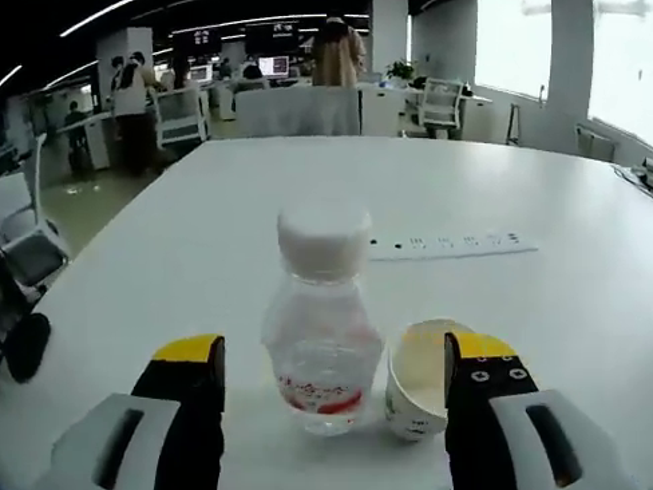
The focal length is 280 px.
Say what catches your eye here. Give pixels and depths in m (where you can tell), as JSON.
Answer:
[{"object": "paper cup", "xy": [420, 376], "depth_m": 0.186}, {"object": "white table", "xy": [594, 296]}, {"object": "white power strip", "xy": [447, 247], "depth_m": 0.366}, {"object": "small clear bottle", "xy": [323, 336]}]

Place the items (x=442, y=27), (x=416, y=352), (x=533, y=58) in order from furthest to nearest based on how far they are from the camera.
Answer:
(x=442, y=27), (x=533, y=58), (x=416, y=352)

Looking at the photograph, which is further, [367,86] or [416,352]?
[367,86]

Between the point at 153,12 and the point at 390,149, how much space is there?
563.4 cm

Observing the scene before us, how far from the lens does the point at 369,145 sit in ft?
2.49

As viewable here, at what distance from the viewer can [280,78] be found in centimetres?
278.4

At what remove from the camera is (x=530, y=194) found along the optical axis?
50.3cm

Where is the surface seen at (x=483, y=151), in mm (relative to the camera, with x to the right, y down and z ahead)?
(493, -279, 751)

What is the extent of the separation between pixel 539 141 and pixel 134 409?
155.2cm

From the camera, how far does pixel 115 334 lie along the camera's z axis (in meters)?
0.24

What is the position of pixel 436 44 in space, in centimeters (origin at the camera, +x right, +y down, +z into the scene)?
(218.1, -387.5, 422.7)

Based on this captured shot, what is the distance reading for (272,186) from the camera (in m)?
0.53

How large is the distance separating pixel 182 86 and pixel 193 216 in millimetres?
2572

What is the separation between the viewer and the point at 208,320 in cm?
26.9

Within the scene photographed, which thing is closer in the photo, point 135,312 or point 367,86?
point 135,312

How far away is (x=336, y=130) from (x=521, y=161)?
0.63 meters

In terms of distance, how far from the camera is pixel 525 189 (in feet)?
1.72

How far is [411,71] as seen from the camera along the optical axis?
9.503 feet
